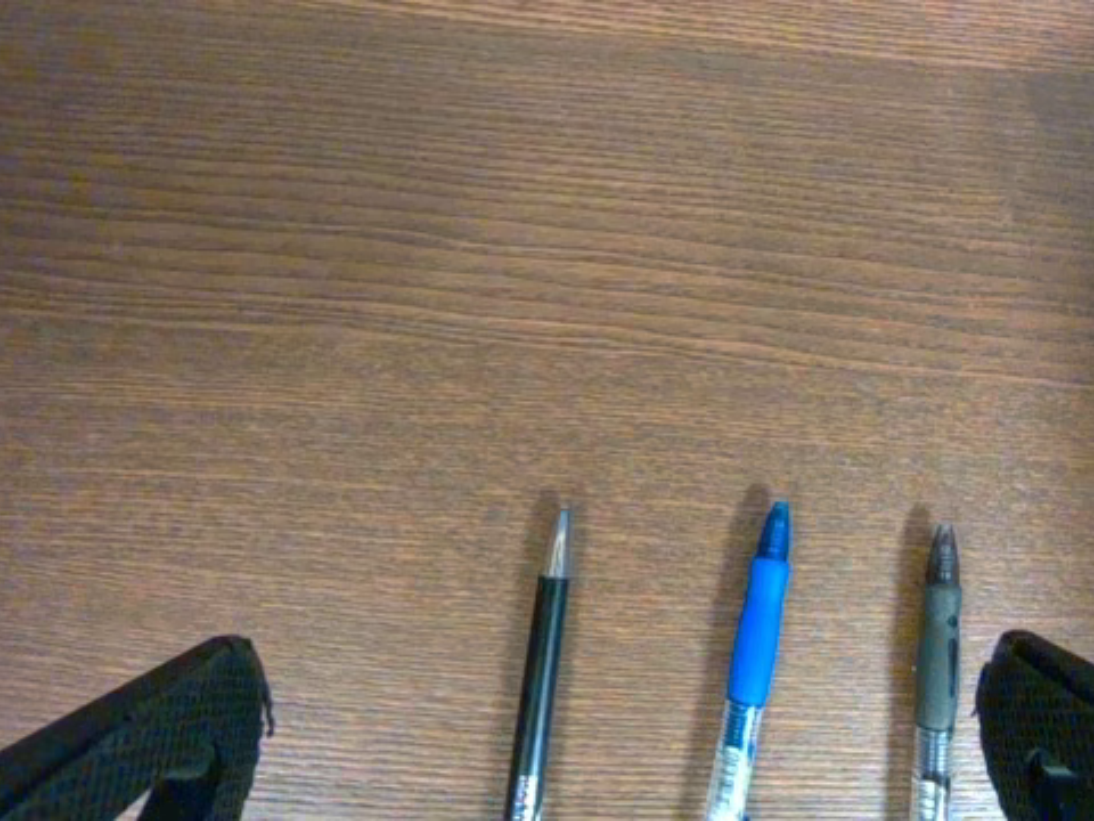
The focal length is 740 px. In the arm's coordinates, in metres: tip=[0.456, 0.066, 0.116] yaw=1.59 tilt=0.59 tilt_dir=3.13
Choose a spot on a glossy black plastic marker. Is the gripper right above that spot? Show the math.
Glossy black plastic marker: pixel (545, 641)
Where the gripper would land: (621, 583)
Error right in the picture ≈ -0.021 m
Error up in the picture ≈ -0.016 m
Picture right, in the arm's axes = (cos(yaw), sin(yaw)) = (cos(1.59), sin(1.59)) = (-0.019, 1.000)
Picture up, in the arm's axes = (-sin(yaw), cos(yaw)) = (-1.000, -0.019)
Move = error right * picture right + error up * picture up = -0.021 * (-0.019, 1.000) + (-0.016) * (-1.000, -0.019) = (0.016, -0.021) m
Goal = tip + move = (0.456, 0.066) + (0.016, -0.021) = (0.472, 0.045) m
Distance to move = sqrt(0.016^2 + (-0.021)^2) = 0.026 m
Lined up (within 0.02 m)? 0.026 >= 0.02, so no
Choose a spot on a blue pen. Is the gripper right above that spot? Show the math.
Blue pen: pixel (757, 635)
Where the gripper would land: (621, 583)
Error right in the picture ≈ 0.038 m
Error up in the picture ≈ -0.013 m
Picture right, in the arm's axes = (cos(yaw), sin(yaw)) = (cos(1.59), sin(1.59)) = (-0.019, 1.000)
Picture up, in the arm's axes = (-sin(yaw), cos(yaw)) = (-1.000, -0.019)
Move = error right * picture right + error up * picture up = 0.038 * (-0.019, 1.000) + (-0.013) * (-1.000, -0.019) = (0.012, 0.038) m
Goal = tip + move = (0.456, 0.066) + (0.012, 0.038) = (0.468, 0.104) m
Distance to move = sqrt(0.012^2 + 0.038^2) = 0.040 m
Lined up (within 0.02 m)? 0.040 >= 0.02, so no
